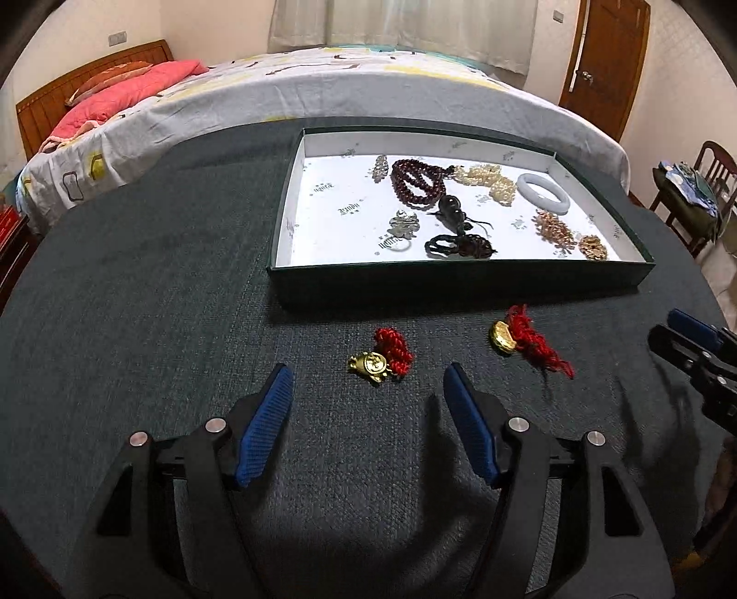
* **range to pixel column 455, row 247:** 19.0 cm.
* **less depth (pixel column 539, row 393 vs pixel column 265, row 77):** Pixel column 539, row 393.
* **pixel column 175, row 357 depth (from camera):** 13.3 cm.
